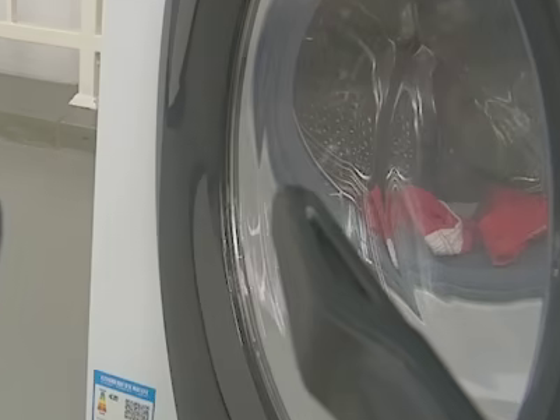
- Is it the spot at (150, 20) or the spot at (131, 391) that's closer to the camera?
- The spot at (150, 20).
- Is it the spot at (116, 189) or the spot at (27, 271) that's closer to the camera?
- The spot at (116, 189).
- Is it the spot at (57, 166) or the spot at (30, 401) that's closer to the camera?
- The spot at (30, 401).
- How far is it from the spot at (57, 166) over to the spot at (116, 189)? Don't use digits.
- Seventy-eight centimetres.
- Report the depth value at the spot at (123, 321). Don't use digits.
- Sixty-four centimetres.
